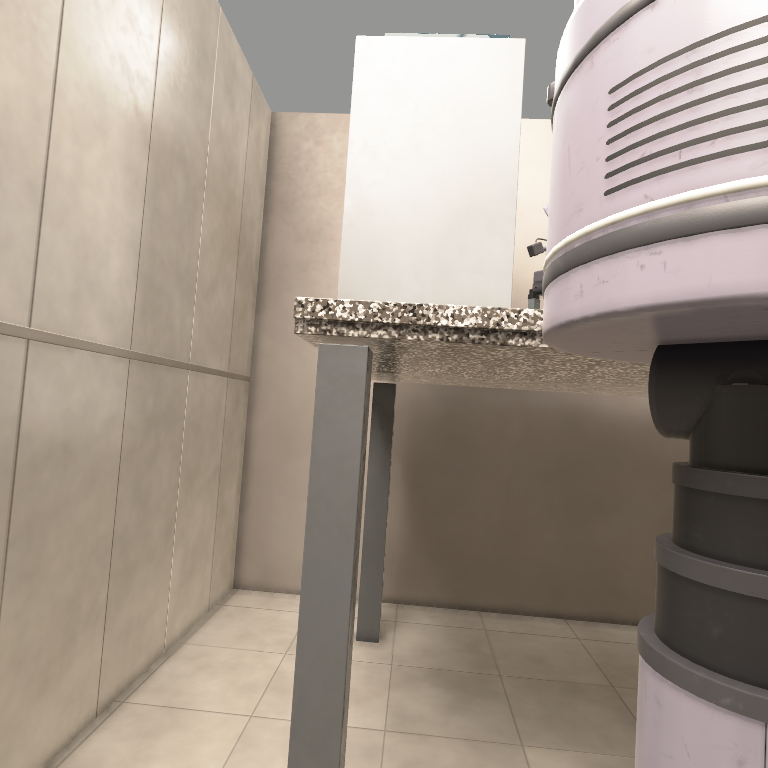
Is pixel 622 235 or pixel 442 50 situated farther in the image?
pixel 442 50

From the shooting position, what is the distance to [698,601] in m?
0.374

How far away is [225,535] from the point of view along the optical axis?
1.826m

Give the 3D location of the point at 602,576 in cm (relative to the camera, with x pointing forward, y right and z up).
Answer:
(185.6, 78.5, -69.2)

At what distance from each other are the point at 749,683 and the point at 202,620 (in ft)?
5.355

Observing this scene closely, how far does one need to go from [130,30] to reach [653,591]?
223.4cm

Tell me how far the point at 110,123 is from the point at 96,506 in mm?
776

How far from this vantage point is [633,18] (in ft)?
1.134

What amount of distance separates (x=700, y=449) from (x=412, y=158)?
2.784 feet

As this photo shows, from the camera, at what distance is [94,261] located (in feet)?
3.316

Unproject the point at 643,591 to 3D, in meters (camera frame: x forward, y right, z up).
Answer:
(1.845, 0.926, -0.741)

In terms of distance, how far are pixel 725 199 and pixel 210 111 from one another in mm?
1539

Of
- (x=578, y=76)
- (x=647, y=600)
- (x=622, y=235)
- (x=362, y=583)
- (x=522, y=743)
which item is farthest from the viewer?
(x=647, y=600)

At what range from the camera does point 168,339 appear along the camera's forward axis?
4.349 ft

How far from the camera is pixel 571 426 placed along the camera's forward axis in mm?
1894

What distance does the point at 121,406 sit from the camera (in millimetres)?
1134

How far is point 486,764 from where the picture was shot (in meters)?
1.051

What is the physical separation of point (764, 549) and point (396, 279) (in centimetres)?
79.7

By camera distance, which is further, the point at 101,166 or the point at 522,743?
the point at 522,743

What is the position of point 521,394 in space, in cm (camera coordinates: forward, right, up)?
(191.2, 50.9, -3.9)

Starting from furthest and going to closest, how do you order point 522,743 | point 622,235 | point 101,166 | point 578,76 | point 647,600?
point 647,600
point 522,743
point 101,166
point 578,76
point 622,235

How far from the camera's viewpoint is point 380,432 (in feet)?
5.258
